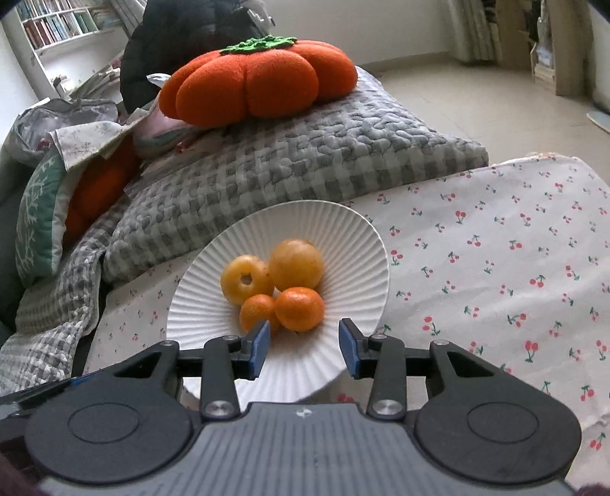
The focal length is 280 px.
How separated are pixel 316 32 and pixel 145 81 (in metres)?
1.459

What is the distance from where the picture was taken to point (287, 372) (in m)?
0.198

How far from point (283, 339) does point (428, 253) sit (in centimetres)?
15.6

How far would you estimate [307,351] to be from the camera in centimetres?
21.0

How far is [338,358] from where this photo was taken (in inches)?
7.09

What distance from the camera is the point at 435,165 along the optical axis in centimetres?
30.4

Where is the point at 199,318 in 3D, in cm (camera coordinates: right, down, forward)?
(-10.3, 5.9, 26.4)

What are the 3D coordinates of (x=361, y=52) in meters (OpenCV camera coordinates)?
(0.446, -1.582, 1.711)

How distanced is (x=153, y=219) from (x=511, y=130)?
4.432ft

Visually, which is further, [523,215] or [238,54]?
[238,54]

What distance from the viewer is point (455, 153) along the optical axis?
29.9 centimetres

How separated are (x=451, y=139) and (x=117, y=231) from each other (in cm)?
52.7

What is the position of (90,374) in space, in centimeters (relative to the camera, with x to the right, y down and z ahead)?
(-31.6, 17.2, 30.7)

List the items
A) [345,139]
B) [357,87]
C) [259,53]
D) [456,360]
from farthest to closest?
1. [357,87]
2. [259,53]
3. [345,139]
4. [456,360]

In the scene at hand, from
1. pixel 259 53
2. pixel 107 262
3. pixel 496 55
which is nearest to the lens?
pixel 259 53

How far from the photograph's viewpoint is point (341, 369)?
0.544 feet

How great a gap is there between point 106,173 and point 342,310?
596mm

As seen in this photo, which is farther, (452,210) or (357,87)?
(357,87)

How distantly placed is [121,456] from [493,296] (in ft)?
0.842

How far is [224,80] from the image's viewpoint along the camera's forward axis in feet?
1.139

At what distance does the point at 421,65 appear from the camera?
1695mm

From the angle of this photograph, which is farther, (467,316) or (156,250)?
(156,250)

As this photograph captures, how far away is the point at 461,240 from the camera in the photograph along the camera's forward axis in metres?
0.249
